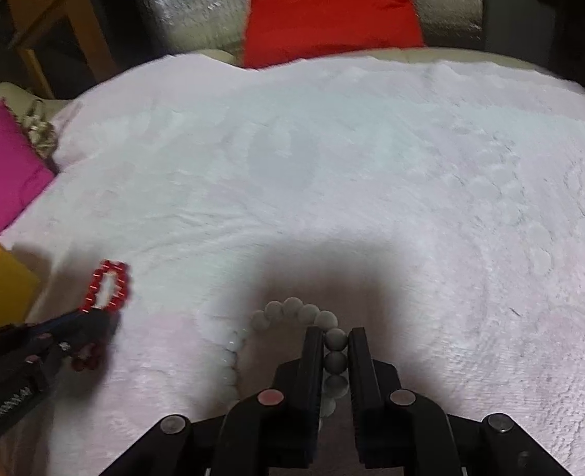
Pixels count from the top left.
<question>Give the 3D distance separating point (147,11) and point (374,142).</question>
<answer>103.1 centimeters</answer>
<question>If I'm looking through this camera, how far away is point (285,471)?</question>
<answer>10.6 centimeters</answer>
<question>What distance separates point (464,182) from the camera?</question>
<answer>18.8 centimeters</answer>
<question>Under 4.3 centimeters from the camera, point (203,439)?</question>
<answer>No</answer>
<question>Work out how far point (203,439) is from point (408,384).</question>
<answer>9.1 centimeters</answer>
<question>Which has more distance from the camera: point (408,384) or point (397,234)?</question>
<answer>Point (397,234)</answer>
